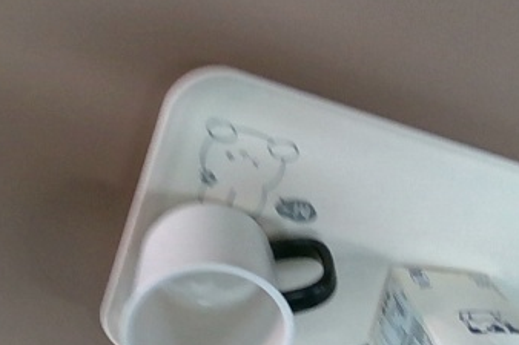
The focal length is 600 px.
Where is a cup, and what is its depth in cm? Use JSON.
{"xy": [204, 313], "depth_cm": 40.8}
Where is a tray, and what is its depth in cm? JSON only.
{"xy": [389, 193], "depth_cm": 38.8}
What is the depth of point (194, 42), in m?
0.346
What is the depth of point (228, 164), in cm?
37.7
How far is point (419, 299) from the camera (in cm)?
37.7
